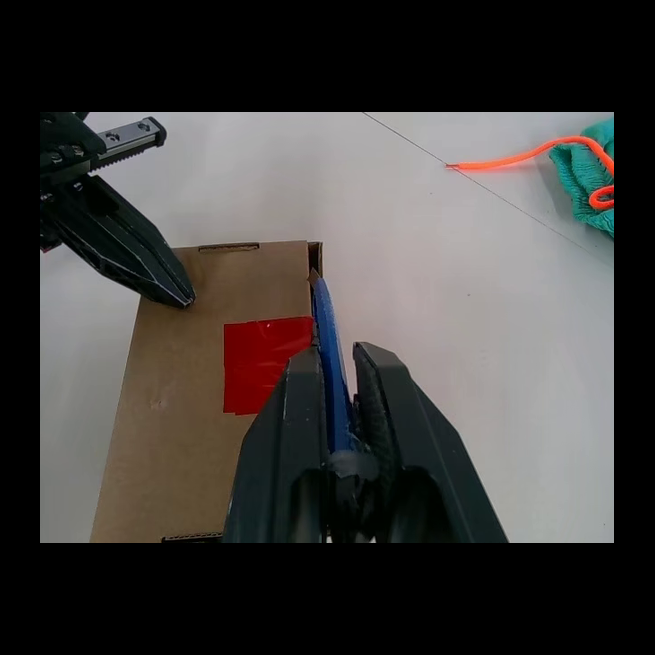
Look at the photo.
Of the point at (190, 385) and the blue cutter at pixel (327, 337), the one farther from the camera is the point at (190, 385).
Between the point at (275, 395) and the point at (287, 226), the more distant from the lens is the point at (287, 226).
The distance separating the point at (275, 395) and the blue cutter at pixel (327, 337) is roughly three centimetres.
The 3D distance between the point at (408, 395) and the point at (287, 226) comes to twenty-three centimetres.
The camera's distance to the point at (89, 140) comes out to fifteen centimetres.
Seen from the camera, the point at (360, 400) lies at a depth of eight centimetres.
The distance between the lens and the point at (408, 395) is seven centimetres.
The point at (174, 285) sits fifteen centimetres from the camera.
